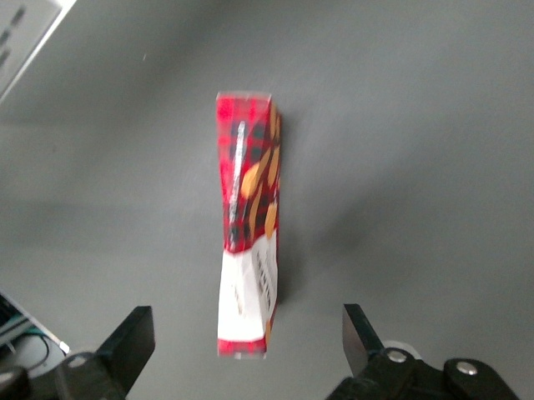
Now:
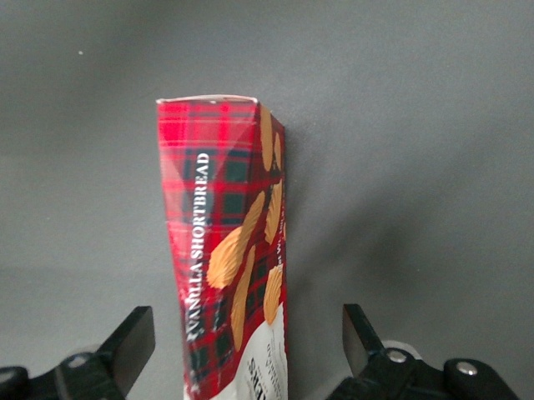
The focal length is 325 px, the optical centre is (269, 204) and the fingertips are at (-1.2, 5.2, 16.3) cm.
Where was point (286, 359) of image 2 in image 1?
[277, 267]
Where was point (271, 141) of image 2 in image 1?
[275, 122]
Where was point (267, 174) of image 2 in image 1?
[272, 140]
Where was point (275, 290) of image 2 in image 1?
[272, 219]
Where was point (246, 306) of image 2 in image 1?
[256, 221]
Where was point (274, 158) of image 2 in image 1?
[276, 133]
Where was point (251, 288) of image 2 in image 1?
[258, 211]
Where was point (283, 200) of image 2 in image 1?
[279, 160]
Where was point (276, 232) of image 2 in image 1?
[274, 180]
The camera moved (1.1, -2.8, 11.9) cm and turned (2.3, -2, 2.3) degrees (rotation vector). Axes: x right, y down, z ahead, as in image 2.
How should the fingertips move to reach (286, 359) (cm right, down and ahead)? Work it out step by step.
In image 1: (277, 267)
Lens distortion: small
Corrected for the turn = (277, 267) rotated by (-2.3, 2, -2.3) degrees = (291, 280)
Shift in y = 280 - 359 = -79 px
Pixels from centre = 280 - 204 = 76 px
Depth = (focal length * move down - pixels from centre * move ahead) / shift = (325 * (-2.8) - 76 * 11.9) / (-79) = (-910 - 904.4) / (-79) = -1814.4 / (-79) = 23.0 cm
Right of the camera = (x - centre x) * depth / focal length = (286 - 269) * 23.0 / 325 = 1.2 cm
Down from the camera = (y - centre y) * depth / focal length = (359 - 204) * 23.0 / 325 = 11.0 cm
Offset = (right, down, depth) - fingertips = (1.2, 11.0, 23.0) - (-1.2, 5.2, 16.3) = (2.4, 5.8, 6.7) cm
If I closed now, would that point be between the fingertips? no
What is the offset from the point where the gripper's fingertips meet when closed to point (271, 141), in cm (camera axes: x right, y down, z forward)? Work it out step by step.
In image 1: (275, 122)
Lens distortion: small
Corrected for the turn = (275, 122) rotated by (-2.3, 2, -2.3) degrees = (283, 135)
Shift in x = 283 - 271 = 12 px
Pixels from centre = 283 - 269 = 14 px
Depth = (focal length * move right - pixels from centre * move ahead) / shift = (325 * 1.1 - 14 * 11.9) / 12 = (357.5 - 166.6) / 12 = 190.9 / 12 = 15.9 cm
Right of the camera = (x - centre x) * depth / focal length = (271 - 269) * 15.9 / 325 = 0.1 cm
Down from the camera = (y - centre y) * depth / focal length = (141 - 204) * 15.9 / 325 = -3.1 cm
Offset = (right, down, depth) - fingertips = (0.1, -3.1, 15.9) - (-1.2, 5.2, 16.3) = (1.3, -8.3, -0.4) cm
If I closed now, would that point be between the fingertips? no
